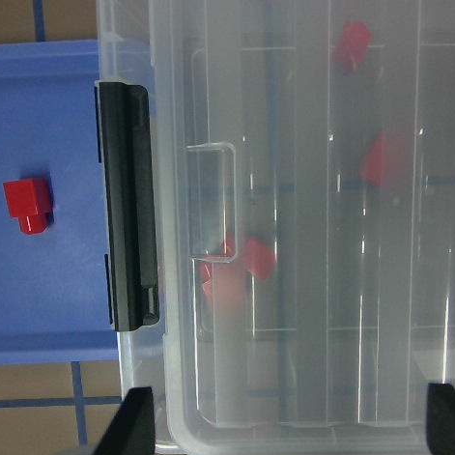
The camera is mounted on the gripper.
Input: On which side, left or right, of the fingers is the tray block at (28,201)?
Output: Confirmed: left.
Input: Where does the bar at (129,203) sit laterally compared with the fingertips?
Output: My estimate is 9.9 cm left.
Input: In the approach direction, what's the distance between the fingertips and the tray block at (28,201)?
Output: Approximately 30.2 cm.
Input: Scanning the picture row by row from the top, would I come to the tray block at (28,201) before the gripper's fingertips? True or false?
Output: True.
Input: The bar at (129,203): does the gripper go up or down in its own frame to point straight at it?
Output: Move up.
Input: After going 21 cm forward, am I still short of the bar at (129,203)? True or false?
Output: False.
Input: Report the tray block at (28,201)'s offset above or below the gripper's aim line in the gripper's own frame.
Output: The gripper should go 5.6 cm up.
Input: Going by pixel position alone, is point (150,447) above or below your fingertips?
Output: In the photo, point (150,447) is below the fingertips.
